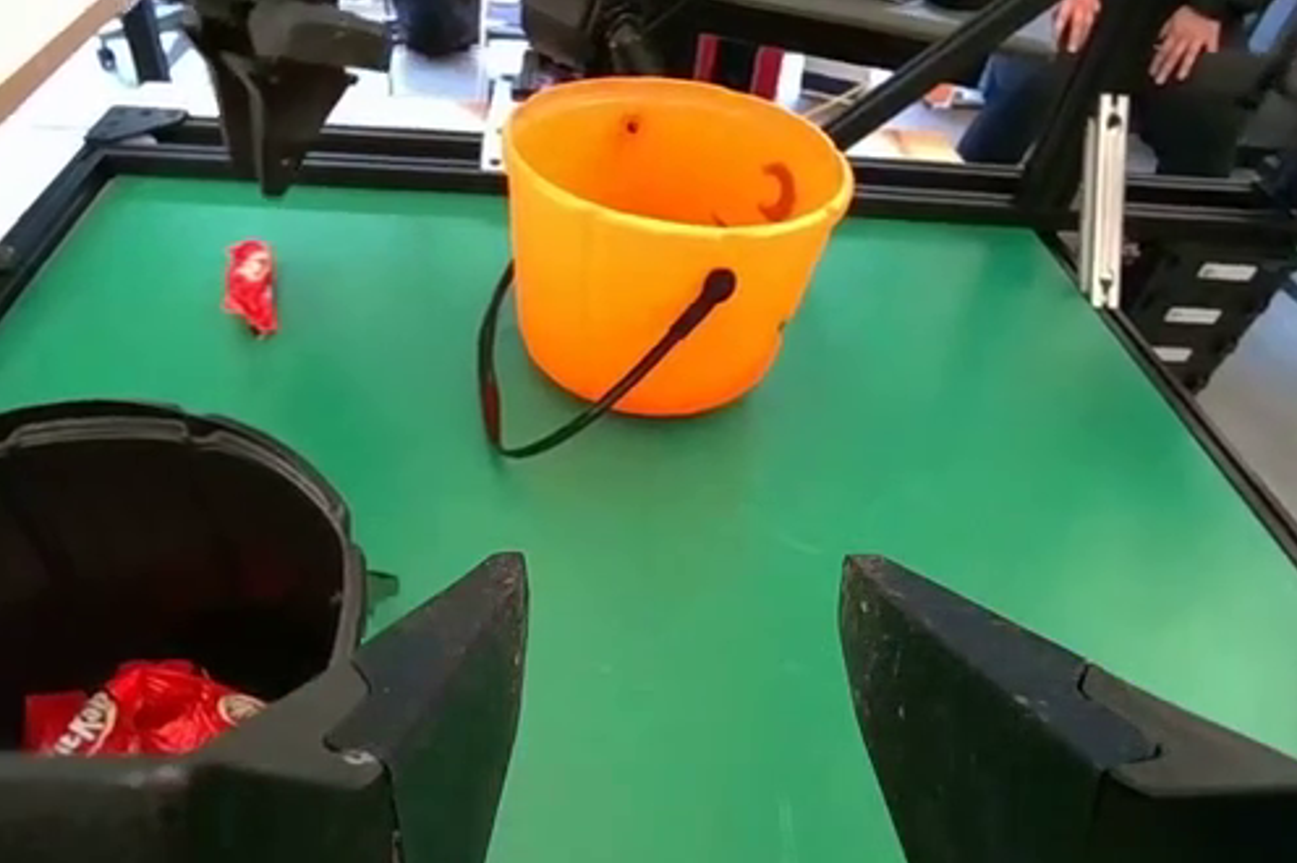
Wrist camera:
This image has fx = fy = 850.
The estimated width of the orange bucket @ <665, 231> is 16 cm.
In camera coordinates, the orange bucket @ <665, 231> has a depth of 36 cm.
